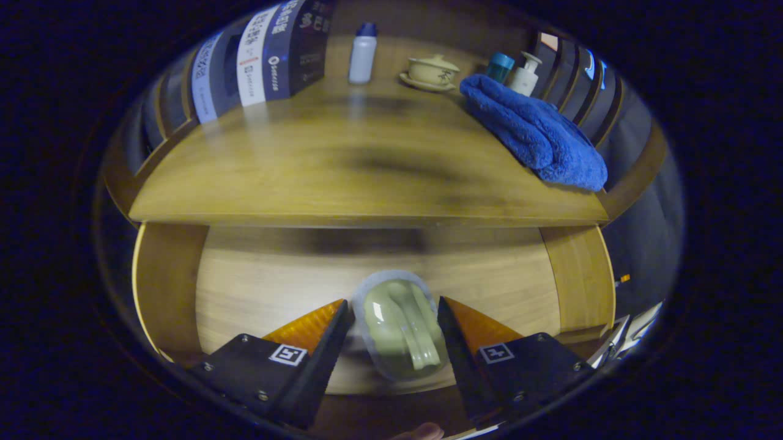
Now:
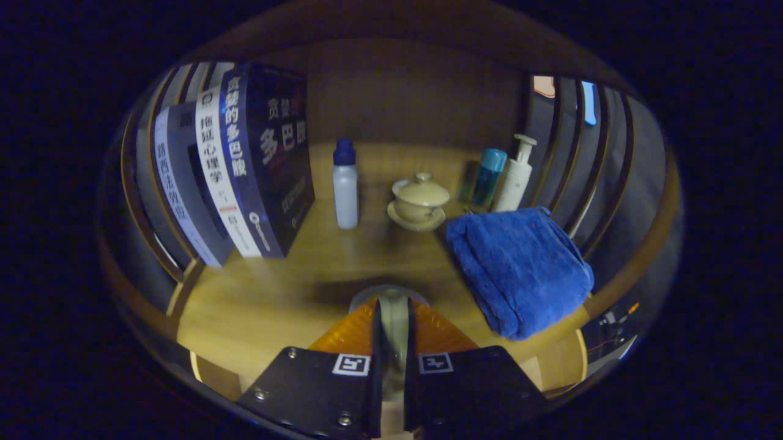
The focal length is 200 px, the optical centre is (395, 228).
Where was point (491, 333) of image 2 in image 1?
[517, 162]
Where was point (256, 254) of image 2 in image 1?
[258, 100]
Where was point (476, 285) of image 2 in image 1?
[494, 119]
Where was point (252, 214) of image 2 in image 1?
[273, 57]
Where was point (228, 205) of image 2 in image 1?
[250, 58]
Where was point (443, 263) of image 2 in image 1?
[456, 112]
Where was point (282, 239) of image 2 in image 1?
[293, 83]
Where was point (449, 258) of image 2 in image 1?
[462, 112]
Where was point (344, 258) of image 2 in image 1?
[353, 97]
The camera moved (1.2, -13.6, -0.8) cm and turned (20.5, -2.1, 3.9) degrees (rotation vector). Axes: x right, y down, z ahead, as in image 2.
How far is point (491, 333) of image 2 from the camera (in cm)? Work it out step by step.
Same point in image 1: (517, 162)
Lens distortion: too large to triangulate
Estimated depth: about 15.7 cm
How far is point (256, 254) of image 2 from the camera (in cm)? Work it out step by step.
Same point in image 1: (258, 100)
Lens distortion: too large to triangulate
Estimated depth: about 21.0 cm
